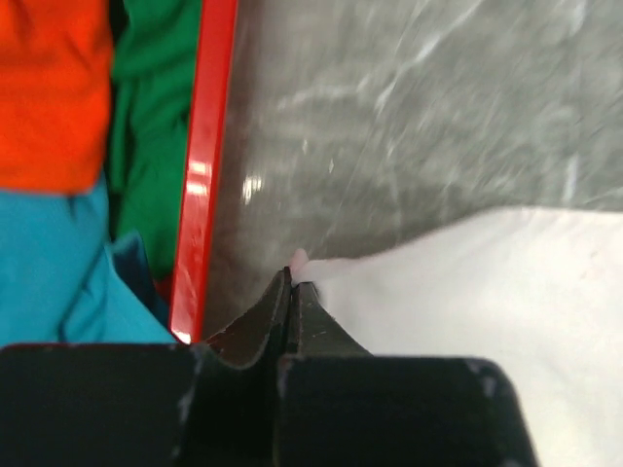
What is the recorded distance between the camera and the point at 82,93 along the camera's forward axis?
0.18 metres

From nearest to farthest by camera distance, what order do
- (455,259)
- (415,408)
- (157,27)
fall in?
(415,408) → (157,27) → (455,259)

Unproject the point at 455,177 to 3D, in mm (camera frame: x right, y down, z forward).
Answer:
(97, -39, 254)

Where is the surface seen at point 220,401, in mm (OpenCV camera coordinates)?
(-11, 20, 45)

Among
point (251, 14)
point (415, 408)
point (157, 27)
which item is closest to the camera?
point (415, 408)

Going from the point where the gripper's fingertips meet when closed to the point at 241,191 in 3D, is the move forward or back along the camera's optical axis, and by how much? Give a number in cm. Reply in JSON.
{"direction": "forward", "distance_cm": 9.2}

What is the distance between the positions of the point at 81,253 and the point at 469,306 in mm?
239

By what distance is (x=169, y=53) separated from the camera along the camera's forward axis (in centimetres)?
18.5

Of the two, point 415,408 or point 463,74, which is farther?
point 463,74

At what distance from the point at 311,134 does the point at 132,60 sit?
0.11 metres

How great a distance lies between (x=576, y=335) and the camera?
26.2 centimetres

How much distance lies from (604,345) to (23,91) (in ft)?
1.22

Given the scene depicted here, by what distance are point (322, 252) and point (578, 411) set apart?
21.3cm

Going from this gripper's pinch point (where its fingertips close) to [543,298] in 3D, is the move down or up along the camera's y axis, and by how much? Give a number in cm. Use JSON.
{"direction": "down", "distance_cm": 2.5}

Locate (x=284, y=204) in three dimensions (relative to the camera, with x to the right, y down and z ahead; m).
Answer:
(-0.016, -0.020, 0.245)

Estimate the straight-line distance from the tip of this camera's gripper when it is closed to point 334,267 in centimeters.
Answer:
10.2

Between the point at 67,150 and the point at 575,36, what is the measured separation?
1.038 ft

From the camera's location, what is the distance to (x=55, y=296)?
0.20 meters

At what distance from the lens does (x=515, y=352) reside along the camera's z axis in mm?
262

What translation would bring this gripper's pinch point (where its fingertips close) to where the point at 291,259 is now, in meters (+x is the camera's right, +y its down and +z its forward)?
(-0.006, -0.003, 0.096)

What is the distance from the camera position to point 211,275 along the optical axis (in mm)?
244

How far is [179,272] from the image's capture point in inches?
6.50

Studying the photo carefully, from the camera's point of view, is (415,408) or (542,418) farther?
(542,418)

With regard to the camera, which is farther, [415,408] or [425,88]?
[425,88]

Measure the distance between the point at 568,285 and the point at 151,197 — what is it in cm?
27.9

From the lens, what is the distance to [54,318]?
201 millimetres

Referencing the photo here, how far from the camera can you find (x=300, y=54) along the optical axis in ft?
0.78
